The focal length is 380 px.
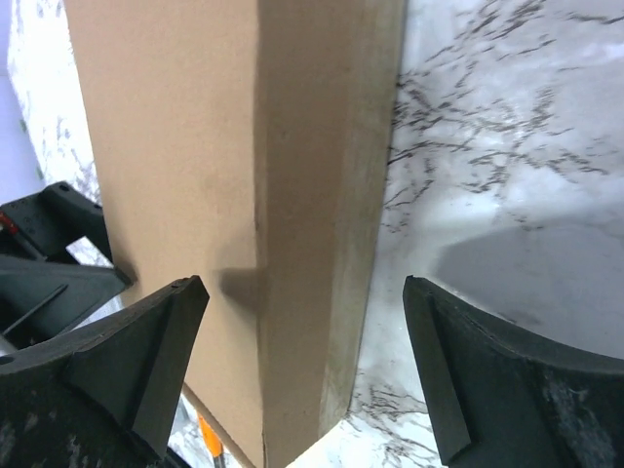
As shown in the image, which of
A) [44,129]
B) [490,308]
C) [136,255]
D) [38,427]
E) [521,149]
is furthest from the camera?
[44,129]

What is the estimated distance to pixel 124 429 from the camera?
9.5cm

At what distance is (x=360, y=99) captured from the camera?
132 millimetres

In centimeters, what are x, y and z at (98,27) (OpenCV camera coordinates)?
(-10.0, -9.6, 17.4)

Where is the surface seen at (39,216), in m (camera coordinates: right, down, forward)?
(-0.222, -0.016, 0.305)

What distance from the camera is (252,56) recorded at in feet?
0.345

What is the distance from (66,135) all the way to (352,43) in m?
0.551

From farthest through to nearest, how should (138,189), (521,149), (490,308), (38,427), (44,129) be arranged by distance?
(44,129) → (138,189) → (490,308) → (521,149) → (38,427)

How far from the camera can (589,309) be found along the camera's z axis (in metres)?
0.118

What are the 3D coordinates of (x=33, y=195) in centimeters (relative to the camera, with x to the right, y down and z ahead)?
(-23.2, -3.4, 31.1)

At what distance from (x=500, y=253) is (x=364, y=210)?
0.053 m

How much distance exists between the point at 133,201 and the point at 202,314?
8.6cm

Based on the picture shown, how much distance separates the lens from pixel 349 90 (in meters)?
0.127

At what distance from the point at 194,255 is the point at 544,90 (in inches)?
5.56

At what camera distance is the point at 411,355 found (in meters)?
0.176

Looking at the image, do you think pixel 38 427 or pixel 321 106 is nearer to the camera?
pixel 38 427

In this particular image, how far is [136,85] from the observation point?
16.2 cm

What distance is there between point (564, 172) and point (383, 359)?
118 millimetres

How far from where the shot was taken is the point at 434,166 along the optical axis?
0.470 feet

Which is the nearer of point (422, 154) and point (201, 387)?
point (422, 154)

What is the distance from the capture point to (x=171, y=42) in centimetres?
13.3

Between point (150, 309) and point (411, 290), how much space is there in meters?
0.087

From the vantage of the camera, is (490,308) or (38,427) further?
(490,308)
